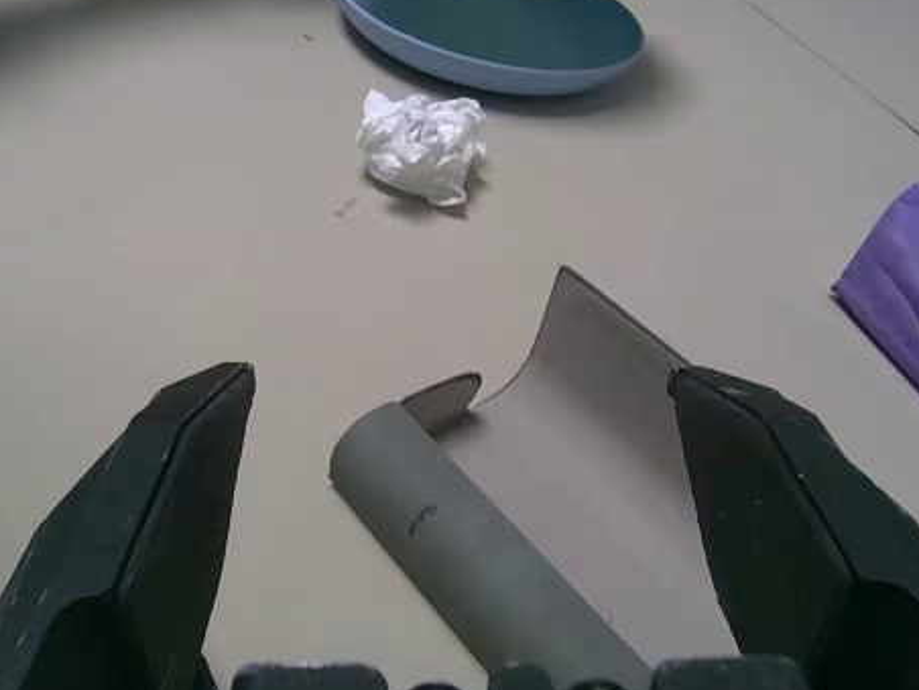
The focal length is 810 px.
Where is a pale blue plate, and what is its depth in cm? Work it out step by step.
Location: (488, 33)
Edge pixels: (340, 3), (634, 57)
Size in the image = sqrt((634 - 340)^2 + (57 - 3)^2) = 299 px
Real size ≈ 16.9 cm
Depth = focal length * real size / size in the image = 810 * 16.9 / 299 = 45.8 cm
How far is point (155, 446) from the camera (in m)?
0.10
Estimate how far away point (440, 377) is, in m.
0.27
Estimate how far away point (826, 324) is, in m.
0.34
